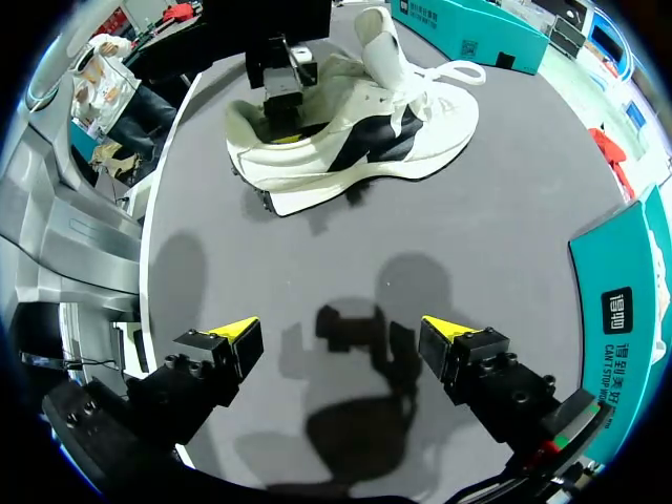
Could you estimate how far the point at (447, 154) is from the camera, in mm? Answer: Around 212mm.
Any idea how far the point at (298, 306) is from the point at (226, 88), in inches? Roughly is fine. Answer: Looks like 19in.
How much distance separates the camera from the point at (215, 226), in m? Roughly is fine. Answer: I'd estimate 0.26m.
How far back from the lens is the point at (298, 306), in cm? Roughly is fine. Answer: It's roughly 21cm from the lens.
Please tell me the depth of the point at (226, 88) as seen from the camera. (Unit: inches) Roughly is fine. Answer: Roughly 15in.
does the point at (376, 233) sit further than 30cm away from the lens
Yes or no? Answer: No.
